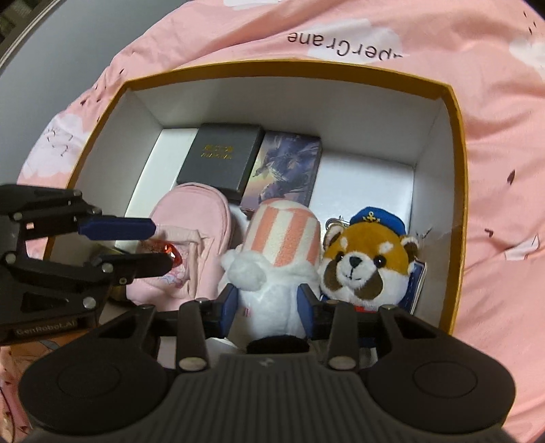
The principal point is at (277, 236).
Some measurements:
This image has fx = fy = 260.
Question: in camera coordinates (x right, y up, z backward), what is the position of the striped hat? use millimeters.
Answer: [9, -1, -162]

